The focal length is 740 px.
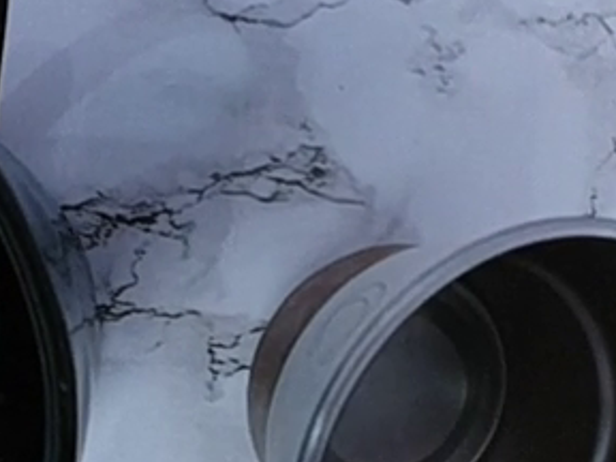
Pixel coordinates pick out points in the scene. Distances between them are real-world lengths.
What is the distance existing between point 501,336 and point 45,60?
120 mm

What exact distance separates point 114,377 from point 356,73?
0.296 ft

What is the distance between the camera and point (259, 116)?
16.8cm

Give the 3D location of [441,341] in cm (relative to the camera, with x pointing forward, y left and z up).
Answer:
(16.8, -3.1, -2.6)

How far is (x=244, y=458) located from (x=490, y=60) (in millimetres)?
115

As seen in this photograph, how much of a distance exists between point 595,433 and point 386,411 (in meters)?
0.050

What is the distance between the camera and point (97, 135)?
0.160 meters

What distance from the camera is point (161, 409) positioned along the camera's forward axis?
163 millimetres

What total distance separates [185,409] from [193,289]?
0.028 metres

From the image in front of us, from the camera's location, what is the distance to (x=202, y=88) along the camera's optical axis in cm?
16.5

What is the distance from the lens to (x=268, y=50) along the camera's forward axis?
0.168 m

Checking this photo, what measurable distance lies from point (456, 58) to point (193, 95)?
0.066 meters

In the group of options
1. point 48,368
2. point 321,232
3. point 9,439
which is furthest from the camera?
point 321,232

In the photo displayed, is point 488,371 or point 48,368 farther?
point 488,371

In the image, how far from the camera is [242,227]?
0.167 metres

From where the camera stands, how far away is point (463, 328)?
16.5 centimetres

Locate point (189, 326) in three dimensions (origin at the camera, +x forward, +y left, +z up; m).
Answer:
(0.164, 0.027, -0.021)

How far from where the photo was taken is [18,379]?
0.152m

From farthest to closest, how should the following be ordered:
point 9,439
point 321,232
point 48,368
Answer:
point 321,232 > point 9,439 > point 48,368

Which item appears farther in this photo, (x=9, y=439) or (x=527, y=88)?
(x=527, y=88)

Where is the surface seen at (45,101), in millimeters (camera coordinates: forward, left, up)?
(158, 59, 29)

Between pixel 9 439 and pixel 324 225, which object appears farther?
pixel 324 225

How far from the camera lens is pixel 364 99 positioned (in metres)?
0.173
